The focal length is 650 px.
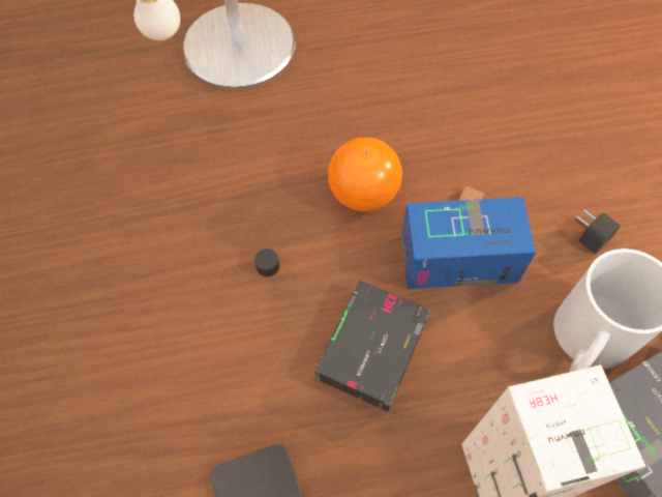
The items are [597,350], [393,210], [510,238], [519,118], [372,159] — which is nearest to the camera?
[597,350]

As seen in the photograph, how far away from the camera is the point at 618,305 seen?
0.702 metres

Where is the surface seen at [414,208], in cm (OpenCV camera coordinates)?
(8.7, -4.2, 68.1)

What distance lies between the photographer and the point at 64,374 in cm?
67.8

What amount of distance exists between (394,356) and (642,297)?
0.850 ft

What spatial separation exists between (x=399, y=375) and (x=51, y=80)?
606mm

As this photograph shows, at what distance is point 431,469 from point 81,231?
47.2 centimetres

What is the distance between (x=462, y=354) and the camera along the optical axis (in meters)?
0.683

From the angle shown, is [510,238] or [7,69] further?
[7,69]

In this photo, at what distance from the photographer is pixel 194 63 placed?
0.860 metres

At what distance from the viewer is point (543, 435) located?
445 mm

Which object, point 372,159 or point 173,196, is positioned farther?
point 173,196

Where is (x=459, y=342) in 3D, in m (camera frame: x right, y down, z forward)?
(0.137, 0.099, 0.689)

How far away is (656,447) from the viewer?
587 millimetres

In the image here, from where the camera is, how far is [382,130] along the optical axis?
821 mm

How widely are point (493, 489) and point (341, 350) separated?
0.193 metres

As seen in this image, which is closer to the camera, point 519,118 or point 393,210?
point 393,210

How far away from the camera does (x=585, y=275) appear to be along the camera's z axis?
61.4 cm

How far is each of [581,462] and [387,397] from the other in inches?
8.95

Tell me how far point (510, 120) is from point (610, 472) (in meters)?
0.504

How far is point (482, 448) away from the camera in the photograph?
22.27 inches

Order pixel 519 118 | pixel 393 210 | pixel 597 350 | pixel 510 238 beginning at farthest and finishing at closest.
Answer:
1. pixel 519 118
2. pixel 393 210
3. pixel 510 238
4. pixel 597 350

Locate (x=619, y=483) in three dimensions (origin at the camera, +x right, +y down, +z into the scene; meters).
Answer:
(0.274, 0.223, 0.618)
